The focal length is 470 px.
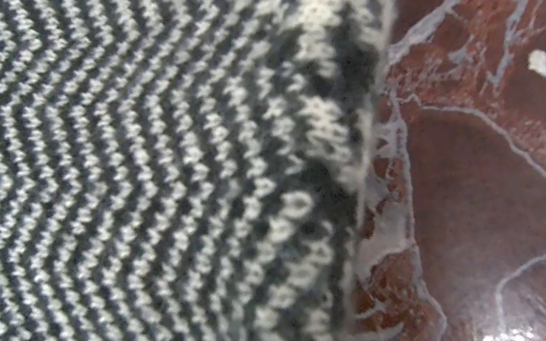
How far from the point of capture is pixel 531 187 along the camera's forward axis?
0.132 meters

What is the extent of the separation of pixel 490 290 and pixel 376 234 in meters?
0.035

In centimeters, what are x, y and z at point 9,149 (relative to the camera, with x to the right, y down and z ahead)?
(-8.2, -0.6, 14.9)

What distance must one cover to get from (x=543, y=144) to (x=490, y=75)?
0.023m

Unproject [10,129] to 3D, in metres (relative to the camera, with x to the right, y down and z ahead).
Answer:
(-0.082, -0.012, 0.149)

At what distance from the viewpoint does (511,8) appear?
0.131 metres

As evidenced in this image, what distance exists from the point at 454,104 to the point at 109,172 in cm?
10.3

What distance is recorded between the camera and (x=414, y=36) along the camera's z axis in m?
0.137

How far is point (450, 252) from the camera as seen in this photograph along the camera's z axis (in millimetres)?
138

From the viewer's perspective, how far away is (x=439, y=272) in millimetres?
139

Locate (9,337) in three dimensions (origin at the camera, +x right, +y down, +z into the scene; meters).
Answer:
(-0.083, 0.049, 0.154)

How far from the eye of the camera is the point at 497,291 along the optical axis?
0.445ft

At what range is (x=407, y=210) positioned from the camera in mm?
140

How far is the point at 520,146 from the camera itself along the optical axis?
0.434ft

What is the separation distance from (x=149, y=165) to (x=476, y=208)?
0.314 ft

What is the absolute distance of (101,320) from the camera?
5.74 inches

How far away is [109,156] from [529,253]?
0.124 meters
